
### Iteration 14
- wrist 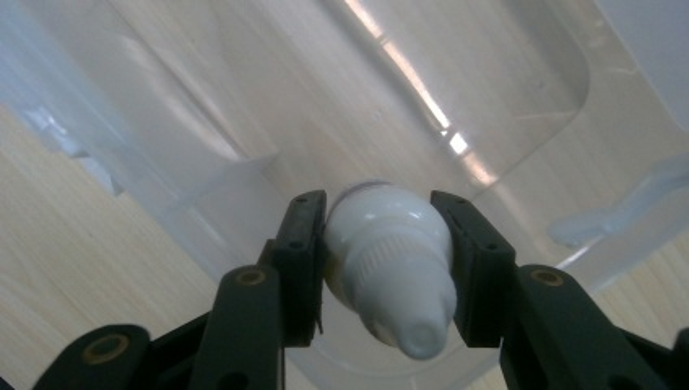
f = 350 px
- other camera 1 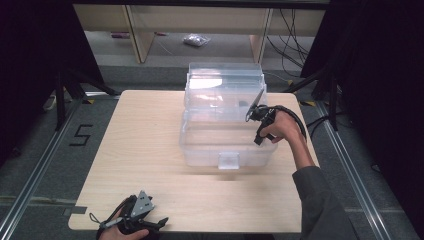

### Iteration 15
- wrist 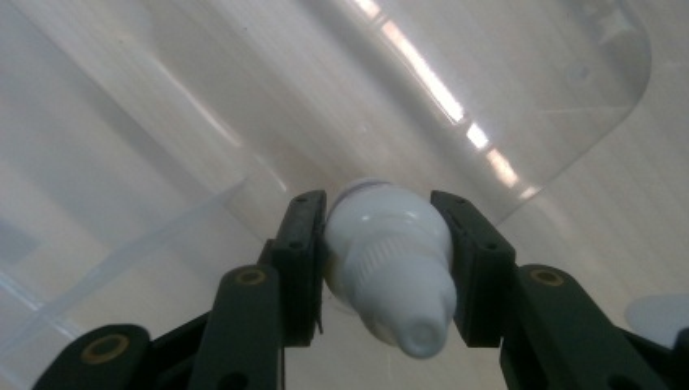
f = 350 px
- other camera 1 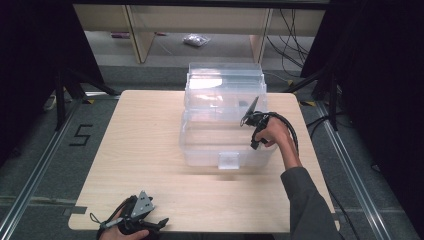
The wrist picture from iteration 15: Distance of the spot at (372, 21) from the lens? 14 centimetres.
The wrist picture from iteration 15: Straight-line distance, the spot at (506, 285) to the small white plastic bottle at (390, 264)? 3 centimetres.
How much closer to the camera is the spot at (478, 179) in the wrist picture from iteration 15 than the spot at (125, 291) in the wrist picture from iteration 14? 6 centimetres.
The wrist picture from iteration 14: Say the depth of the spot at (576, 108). 20 centimetres.
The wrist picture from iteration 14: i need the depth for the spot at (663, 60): 19 centimetres.
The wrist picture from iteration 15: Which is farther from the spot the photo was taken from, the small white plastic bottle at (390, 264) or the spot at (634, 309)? The spot at (634, 309).
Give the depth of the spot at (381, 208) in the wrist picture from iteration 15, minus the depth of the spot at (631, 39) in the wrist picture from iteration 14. -11 centimetres.
